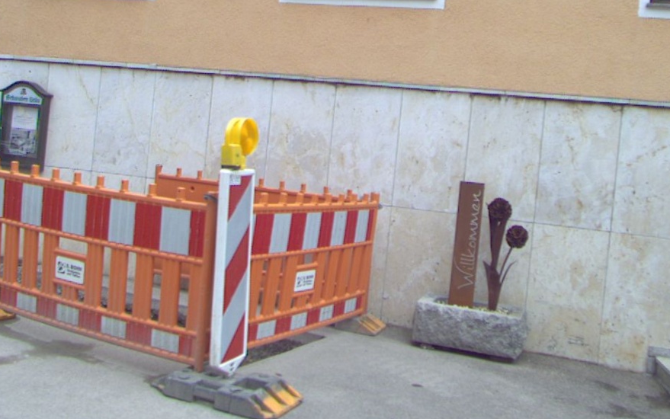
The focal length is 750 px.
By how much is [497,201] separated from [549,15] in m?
1.53

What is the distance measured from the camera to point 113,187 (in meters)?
7.38

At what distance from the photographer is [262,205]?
6518mm

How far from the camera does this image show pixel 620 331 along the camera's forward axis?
19.5 feet

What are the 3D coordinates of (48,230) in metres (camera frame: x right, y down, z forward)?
(-1.83, 0.13, 4.93)

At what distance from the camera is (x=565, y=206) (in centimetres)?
606

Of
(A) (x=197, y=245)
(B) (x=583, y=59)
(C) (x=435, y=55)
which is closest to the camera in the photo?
(A) (x=197, y=245)

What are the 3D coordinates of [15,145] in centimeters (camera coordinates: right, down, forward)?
(-317, -62, 763)

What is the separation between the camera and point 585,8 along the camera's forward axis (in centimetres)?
594

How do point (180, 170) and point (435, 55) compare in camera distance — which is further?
point (180, 170)

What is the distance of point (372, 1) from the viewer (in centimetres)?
649

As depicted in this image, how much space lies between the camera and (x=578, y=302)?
6.03 meters

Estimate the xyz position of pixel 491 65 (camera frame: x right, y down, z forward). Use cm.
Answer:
(131, -116, 618)

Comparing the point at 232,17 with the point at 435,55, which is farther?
the point at 232,17

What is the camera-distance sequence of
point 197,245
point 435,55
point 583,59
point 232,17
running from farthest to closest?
1. point 232,17
2. point 435,55
3. point 583,59
4. point 197,245

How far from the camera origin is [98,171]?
7.43 m

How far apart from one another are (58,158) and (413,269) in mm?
3723

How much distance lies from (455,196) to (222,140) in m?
2.22

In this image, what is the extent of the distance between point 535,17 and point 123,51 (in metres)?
3.87

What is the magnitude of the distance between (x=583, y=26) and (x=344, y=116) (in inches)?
84.4

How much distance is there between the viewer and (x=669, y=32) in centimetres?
572

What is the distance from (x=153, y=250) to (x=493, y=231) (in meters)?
2.84

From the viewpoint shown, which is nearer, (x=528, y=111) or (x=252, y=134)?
(x=528, y=111)
